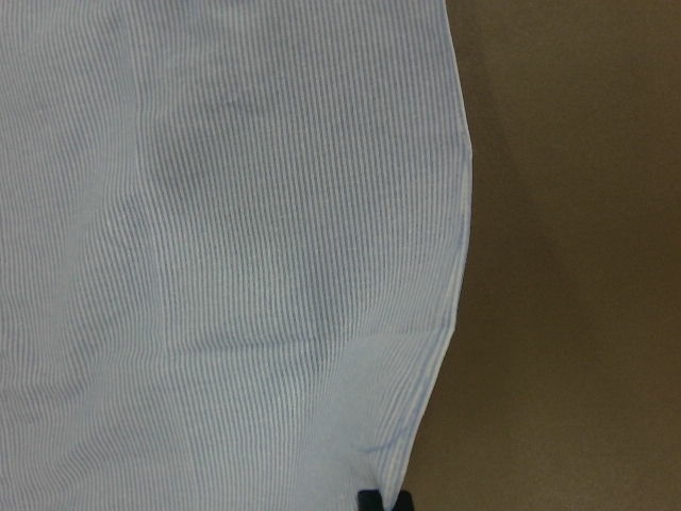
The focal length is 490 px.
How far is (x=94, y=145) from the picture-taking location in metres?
0.244

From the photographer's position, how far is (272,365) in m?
0.234

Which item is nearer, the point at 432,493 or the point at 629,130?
the point at 629,130

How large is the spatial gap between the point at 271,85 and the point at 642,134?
163mm

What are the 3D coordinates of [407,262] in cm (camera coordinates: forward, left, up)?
(22.4, -3.0, -0.4)

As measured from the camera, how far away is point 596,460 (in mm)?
216

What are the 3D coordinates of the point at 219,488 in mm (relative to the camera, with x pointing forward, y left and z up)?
(244, 60, -116)

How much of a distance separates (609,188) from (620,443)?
11.1 centimetres

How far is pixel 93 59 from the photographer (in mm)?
242

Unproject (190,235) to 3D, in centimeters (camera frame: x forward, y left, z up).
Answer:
(24.0, 7.3, 0.9)

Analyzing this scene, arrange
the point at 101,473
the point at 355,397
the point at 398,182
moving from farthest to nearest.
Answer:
1. the point at 101,473
2. the point at 398,182
3. the point at 355,397

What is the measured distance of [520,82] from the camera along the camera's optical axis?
0.703 feet

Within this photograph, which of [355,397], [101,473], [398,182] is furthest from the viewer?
[101,473]

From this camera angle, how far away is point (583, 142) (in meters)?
0.211

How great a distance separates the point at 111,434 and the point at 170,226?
0.362 feet

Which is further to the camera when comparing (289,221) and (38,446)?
(38,446)

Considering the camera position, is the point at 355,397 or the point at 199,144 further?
the point at 199,144

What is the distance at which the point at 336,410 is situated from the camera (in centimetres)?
21.2

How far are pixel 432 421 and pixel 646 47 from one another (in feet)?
0.610

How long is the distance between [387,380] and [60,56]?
0.223 metres

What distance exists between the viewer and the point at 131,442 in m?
0.247

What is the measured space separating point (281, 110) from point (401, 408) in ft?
0.466

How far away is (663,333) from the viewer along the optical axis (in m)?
0.210
